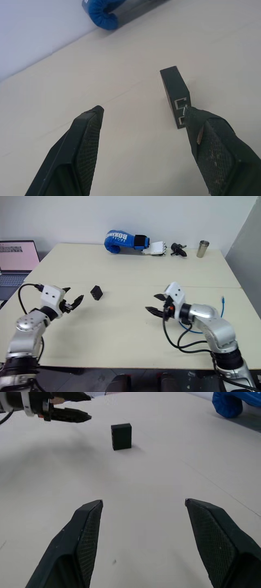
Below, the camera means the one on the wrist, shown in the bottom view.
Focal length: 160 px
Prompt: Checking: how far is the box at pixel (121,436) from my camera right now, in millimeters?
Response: approximately 357 mm

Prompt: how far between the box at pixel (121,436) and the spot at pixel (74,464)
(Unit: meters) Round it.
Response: approximately 0.12 m

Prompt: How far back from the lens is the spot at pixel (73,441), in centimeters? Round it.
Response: approximately 41 cm

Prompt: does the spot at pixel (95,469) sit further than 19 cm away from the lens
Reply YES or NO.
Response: YES

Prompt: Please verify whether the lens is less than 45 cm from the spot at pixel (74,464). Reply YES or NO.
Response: YES

